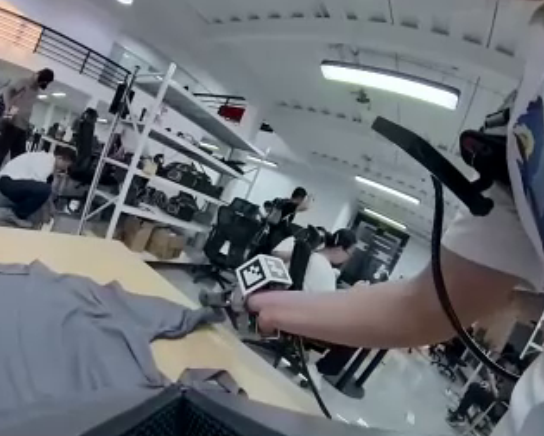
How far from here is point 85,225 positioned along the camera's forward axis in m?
2.376

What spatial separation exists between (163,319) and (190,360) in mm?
118

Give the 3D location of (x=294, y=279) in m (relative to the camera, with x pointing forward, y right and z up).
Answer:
(1.923, 0.174, -0.438)

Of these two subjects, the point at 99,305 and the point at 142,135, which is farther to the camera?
the point at 142,135

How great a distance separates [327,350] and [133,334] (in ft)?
6.671

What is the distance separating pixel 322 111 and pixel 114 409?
4431 mm

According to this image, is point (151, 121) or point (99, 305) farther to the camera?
point (151, 121)

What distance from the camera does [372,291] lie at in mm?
408

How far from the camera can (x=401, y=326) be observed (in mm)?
358

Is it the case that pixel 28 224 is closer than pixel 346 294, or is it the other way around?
pixel 346 294

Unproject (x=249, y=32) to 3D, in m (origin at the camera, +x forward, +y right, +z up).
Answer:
(2.478, -0.103, 1.874)

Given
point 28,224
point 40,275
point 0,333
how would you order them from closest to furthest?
1. point 0,333
2. point 40,275
3. point 28,224

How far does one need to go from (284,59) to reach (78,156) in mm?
2661

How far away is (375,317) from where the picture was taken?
1.246 ft

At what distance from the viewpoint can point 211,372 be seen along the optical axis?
1.355 feet

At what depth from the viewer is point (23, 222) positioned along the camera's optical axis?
5.459 feet

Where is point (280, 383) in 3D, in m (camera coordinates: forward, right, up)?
(0.530, 0.040, -0.363)

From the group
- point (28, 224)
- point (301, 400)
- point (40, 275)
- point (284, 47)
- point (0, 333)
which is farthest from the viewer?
point (284, 47)

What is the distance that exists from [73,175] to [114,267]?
8.371 feet

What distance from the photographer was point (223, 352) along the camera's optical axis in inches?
20.91

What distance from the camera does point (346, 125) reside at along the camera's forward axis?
402.3 centimetres

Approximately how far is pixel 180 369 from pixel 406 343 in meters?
0.370

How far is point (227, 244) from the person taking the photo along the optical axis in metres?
3.000
